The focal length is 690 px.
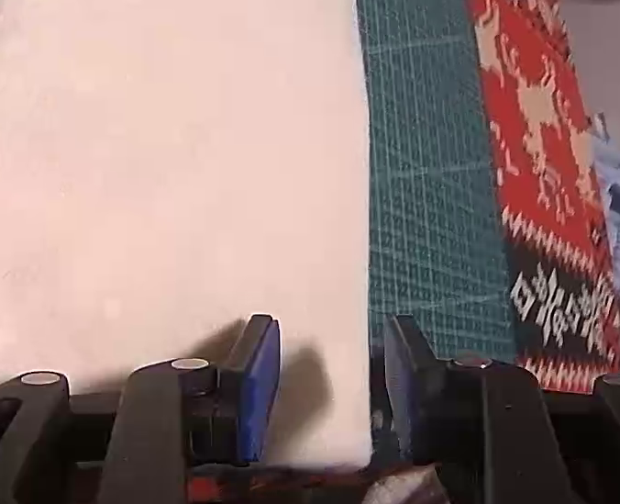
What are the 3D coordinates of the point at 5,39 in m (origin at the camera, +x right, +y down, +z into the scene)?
(-0.061, -0.041, 0.121)

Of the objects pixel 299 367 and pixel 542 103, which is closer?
pixel 299 367

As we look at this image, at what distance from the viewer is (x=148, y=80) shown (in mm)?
150

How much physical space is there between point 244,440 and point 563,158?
0.497 metres

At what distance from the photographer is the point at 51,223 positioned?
126 mm

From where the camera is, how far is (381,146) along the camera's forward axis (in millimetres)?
310

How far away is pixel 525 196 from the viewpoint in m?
0.450

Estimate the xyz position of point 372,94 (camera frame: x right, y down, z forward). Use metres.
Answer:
(0.030, -0.074, 0.316)

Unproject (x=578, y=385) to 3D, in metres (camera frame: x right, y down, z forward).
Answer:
(0.191, 0.099, 0.459)

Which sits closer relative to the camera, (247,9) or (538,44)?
(247,9)

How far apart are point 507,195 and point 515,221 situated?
18mm

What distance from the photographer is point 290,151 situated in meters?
0.190

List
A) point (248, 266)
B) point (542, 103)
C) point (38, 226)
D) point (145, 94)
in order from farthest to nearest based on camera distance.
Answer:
point (542, 103) > point (248, 266) > point (145, 94) > point (38, 226)

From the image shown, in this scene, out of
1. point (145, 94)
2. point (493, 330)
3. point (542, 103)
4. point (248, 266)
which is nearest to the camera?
point (145, 94)

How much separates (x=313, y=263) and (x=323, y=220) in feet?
0.050

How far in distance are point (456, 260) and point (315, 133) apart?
167 mm

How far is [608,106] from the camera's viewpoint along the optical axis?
1.444m

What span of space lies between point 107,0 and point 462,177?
0.266 meters

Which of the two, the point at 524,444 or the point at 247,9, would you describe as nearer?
the point at 524,444

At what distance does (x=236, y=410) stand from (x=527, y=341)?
0.333m

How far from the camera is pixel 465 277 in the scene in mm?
350

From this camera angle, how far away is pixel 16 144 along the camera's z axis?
0.121 metres

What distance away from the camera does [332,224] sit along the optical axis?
0.657 feet
